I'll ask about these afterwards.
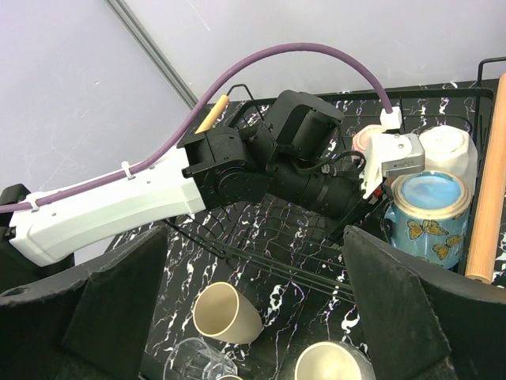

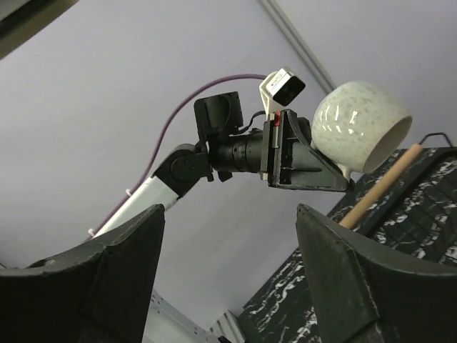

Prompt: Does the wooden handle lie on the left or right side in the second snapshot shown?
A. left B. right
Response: B. right

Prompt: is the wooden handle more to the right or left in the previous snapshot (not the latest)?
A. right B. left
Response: A. right

